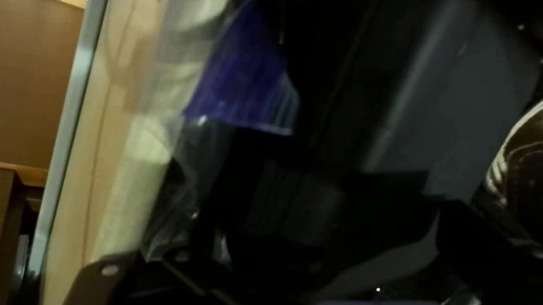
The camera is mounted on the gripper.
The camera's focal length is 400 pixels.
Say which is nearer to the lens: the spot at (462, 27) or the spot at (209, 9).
spot at (209, 9)
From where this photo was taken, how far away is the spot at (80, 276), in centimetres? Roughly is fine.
10
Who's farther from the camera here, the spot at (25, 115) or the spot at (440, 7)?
spot at (25, 115)
